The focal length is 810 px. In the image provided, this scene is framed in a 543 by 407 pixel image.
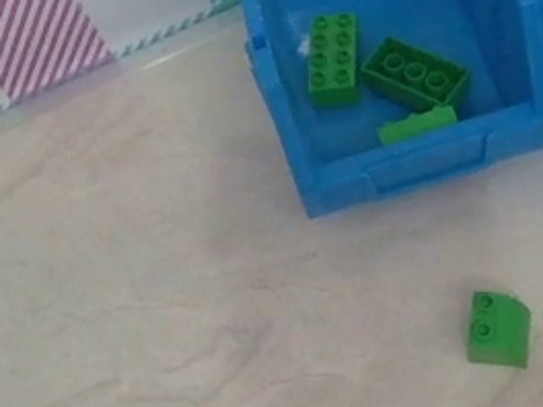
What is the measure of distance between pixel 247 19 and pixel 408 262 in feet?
0.557

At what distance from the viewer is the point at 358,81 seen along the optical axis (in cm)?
54.6

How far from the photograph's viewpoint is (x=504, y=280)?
1.516 ft

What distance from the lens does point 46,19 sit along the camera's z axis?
603mm

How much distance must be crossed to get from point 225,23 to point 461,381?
342mm

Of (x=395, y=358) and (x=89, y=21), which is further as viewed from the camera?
(x=89, y=21)

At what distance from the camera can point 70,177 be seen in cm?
58.1

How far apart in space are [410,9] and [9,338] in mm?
354

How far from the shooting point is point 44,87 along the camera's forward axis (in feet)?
2.127

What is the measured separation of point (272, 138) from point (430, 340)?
0.591ft

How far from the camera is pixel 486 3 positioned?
490 millimetres

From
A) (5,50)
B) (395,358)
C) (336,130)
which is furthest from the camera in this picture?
(5,50)

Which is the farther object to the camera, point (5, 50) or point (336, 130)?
point (5, 50)

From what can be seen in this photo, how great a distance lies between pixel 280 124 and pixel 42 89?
0.282 meters

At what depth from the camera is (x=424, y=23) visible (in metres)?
0.565

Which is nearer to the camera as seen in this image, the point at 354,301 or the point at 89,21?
the point at 354,301

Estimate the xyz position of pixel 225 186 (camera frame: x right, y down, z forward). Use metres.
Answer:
(-0.030, -0.011, 0.544)

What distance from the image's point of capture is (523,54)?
0.436 meters

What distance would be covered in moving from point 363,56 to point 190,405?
0.264 meters

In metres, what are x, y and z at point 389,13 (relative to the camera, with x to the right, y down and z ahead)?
(0.085, -0.135, 0.577)

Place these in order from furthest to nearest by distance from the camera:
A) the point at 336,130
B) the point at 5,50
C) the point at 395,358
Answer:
the point at 5,50, the point at 336,130, the point at 395,358

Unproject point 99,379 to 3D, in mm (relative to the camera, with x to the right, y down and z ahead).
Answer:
(-105, 108, 496)

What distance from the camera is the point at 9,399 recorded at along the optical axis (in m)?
0.505
